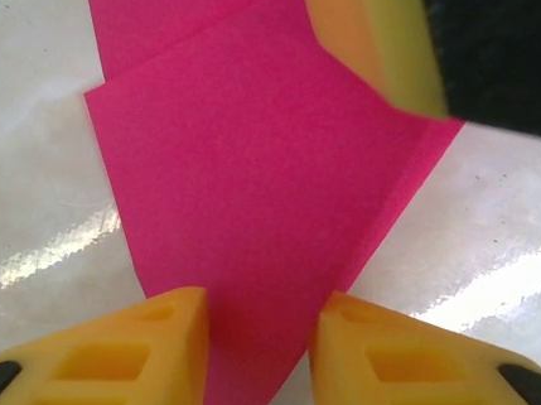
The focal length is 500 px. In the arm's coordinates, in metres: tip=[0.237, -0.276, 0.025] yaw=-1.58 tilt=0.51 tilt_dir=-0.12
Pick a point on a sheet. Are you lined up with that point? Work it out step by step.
Sheet: at (238, 140)
Going straight down, the gripper lands at: (258, 307)
Gap right in the picture ≈ -0.004 m
Gap up in the picture ≈ 0.033 m
Picture right, in the arm's axes = (cos(yaw), sin(yaw)) = (cos(-1.58), sin(-1.58)) = (-0.009, -1.000)
Picture up, in the arm's axes = (-sin(yaw), cos(yaw)) = (1.000, -0.009)
Move = gap right × picture right + gap up × picture up = -0.004 × (-0.009, -1.000) + 0.033 × (1.000, -0.009) = (0.033, 0.004) m
Target = tip + move = (0.237, -0.276) + (0.033, 0.004) = (0.270, -0.272) m
Distance to move = √(0.033² + 0.004²) = 0.033 m
Lined up (within 0.02 m)? 0.033 ≥ 0.02, so no
